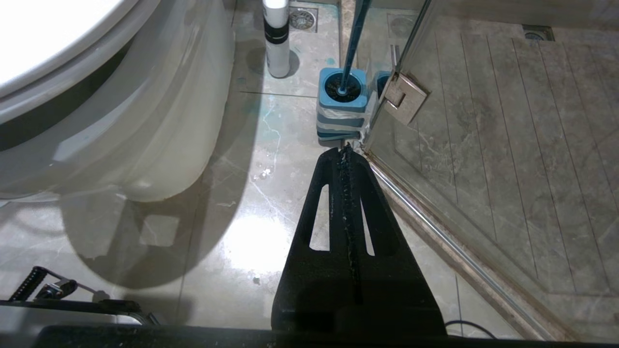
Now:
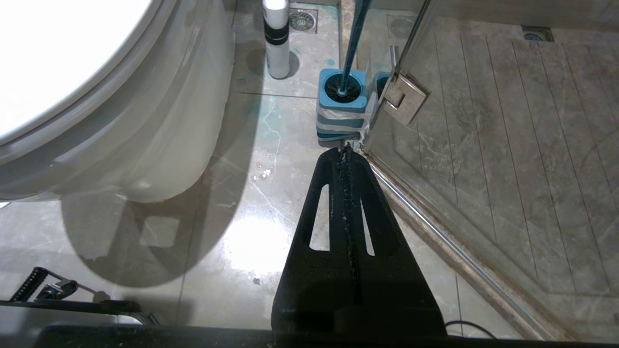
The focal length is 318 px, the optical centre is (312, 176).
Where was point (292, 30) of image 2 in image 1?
[292, 29]
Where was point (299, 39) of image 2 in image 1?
[299, 38]
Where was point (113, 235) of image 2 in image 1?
[113, 234]
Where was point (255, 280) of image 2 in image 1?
[255, 280]
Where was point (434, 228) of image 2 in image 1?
[434, 228]
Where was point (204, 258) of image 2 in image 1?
[204, 257]
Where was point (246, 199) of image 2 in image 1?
[246, 198]
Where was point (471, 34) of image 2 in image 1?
[472, 33]
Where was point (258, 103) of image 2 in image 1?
[259, 102]
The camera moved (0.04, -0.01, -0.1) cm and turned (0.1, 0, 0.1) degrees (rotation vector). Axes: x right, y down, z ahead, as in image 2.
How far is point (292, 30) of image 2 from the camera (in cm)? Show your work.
Same point in image 1: (292, 29)
Lens distortion: small
Without the rotation = (292, 29) rotated by (-0.1, 0, -0.1) degrees = (292, 30)
Disparity in x = 292 - 292 = 0 px, too small to triangulate
Estimated depth ≈ 94.7 cm
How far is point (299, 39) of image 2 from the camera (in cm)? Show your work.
Same point in image 1: (299, 38)
Lens distortion: small
Without the rotation = (299, 38) rotated by (-0.1, 0, -0.1) degrees = (299, 39)
Disparity in x = 299 - 299 = 0 px, too small to triangulate
Estimated depth ≈ 93.4 cm
